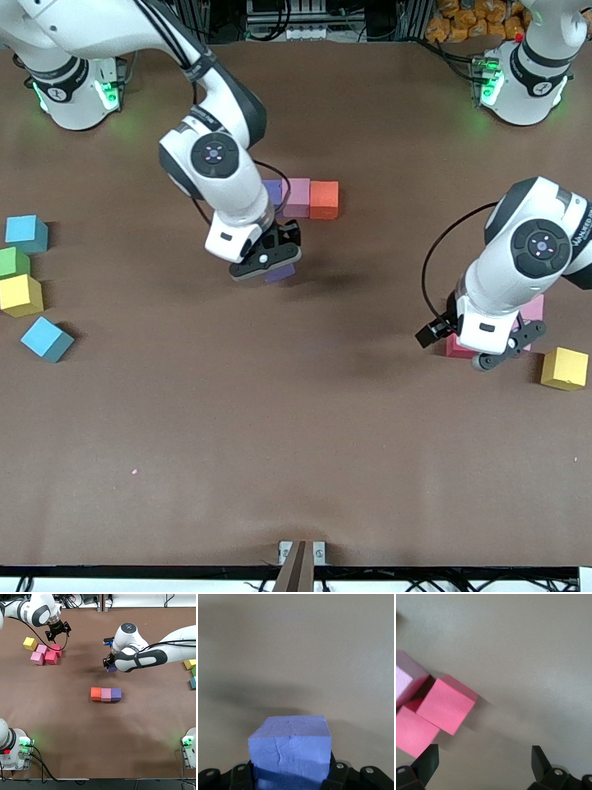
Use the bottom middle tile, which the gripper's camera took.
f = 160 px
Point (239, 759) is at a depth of 250 mm.
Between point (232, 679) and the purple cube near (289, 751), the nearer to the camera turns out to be the purple cube near (289, 751).
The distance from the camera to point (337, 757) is 216 mm.
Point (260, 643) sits 230 mm from the camera.
